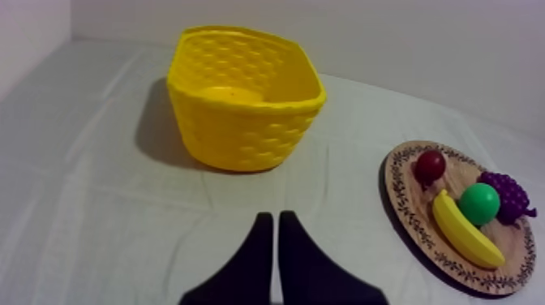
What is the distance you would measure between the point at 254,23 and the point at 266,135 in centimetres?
37.2

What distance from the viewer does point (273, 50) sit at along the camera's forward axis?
19.91 inches

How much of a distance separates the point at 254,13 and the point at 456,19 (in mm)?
474

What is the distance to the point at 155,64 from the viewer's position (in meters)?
0.575

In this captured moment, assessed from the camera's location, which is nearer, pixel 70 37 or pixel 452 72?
pixel 70 37

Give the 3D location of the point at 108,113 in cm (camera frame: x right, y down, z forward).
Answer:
(-25.6, -6.5, 43.9)

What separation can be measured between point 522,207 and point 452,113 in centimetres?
37.6

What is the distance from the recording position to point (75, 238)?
0.271 m

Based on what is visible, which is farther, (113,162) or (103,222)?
(113,162)

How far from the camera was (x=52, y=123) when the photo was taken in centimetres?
38.9

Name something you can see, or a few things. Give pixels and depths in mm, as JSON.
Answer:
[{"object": "pale wall", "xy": [454, 49], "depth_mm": 644}]

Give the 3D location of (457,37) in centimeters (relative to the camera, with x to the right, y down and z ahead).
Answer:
(44.8, -28.5, 62.6)

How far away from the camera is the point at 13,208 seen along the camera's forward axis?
0.268 m

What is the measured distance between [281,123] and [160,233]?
176 millimetres

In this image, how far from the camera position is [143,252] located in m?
0.285

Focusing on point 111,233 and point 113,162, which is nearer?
point 111,233

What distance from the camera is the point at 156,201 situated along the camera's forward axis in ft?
1.112

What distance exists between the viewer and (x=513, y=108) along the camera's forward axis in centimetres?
73.7
